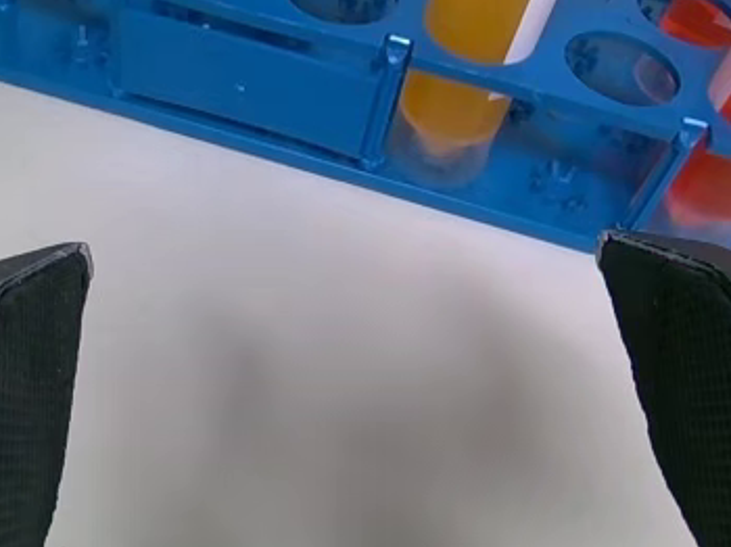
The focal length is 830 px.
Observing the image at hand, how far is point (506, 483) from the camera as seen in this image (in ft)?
0.585

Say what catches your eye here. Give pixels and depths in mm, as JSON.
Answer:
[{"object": "rack", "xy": [249, 69], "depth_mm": 204}]

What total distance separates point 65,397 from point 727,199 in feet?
0.584

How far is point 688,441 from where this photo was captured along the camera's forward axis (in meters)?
0.087

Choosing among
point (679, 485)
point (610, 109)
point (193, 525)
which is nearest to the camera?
point (679, 485)

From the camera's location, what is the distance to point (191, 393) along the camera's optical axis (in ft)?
0.572

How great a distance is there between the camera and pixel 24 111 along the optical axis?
216 millimetres

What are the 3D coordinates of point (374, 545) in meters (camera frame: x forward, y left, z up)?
(0.164, -0.002, -0.053)

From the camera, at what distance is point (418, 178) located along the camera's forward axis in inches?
8.84

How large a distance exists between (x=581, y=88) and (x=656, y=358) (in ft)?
0.379

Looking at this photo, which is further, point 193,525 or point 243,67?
point 243,67

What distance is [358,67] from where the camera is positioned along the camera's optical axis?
7.78 inches

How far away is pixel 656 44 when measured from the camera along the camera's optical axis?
215 mm

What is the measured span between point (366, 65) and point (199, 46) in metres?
0.042

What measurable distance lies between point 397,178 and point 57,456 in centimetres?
14.9

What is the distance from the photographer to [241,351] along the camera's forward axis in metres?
0.184

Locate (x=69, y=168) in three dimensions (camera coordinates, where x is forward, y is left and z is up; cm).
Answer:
(20.8, 7.7, 2.8)

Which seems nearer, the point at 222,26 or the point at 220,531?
the point at 220,531
